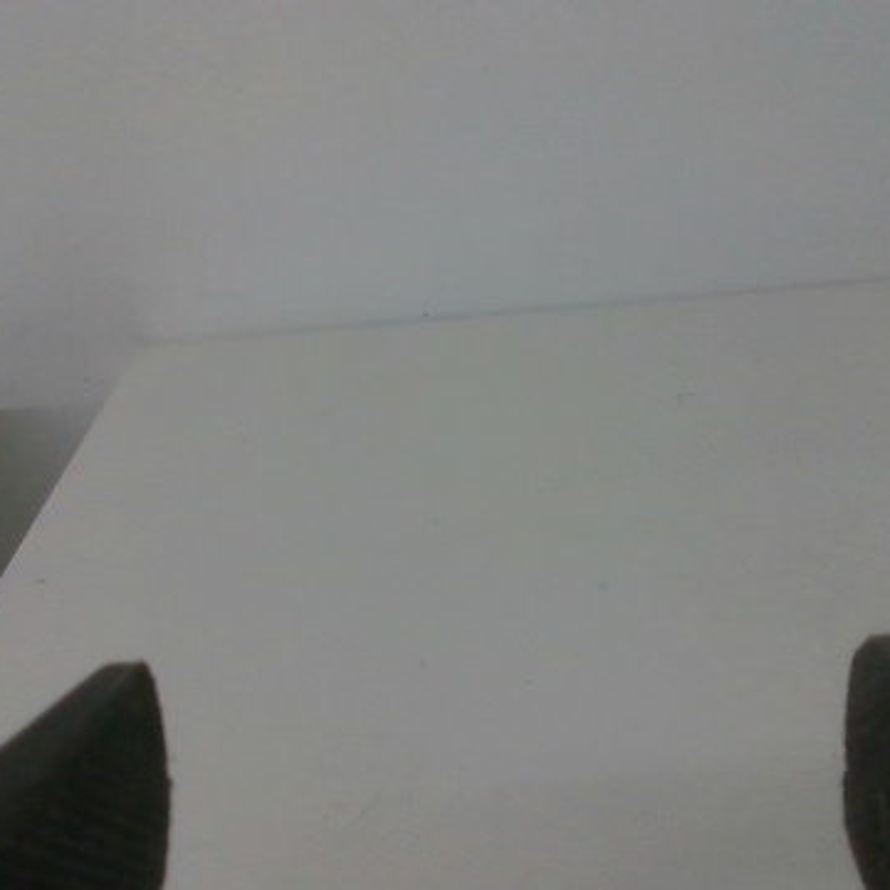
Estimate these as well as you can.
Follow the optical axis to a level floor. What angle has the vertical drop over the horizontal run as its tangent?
around 28 deg
